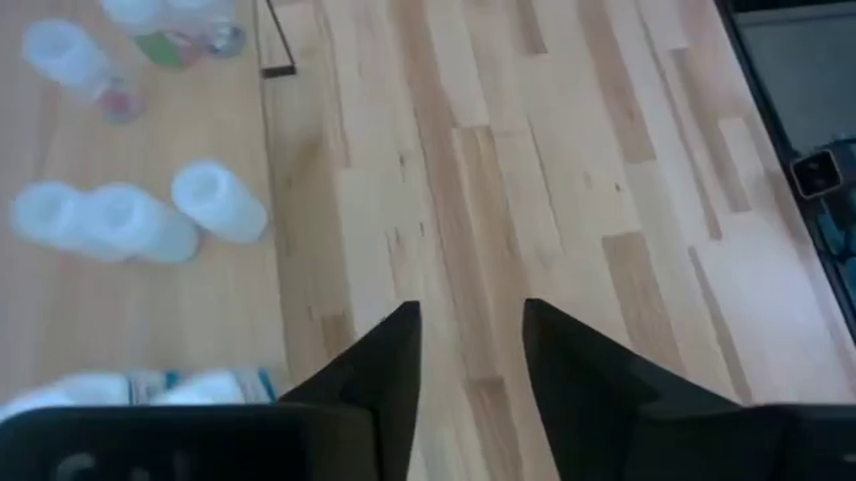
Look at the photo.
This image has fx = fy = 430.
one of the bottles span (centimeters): 6
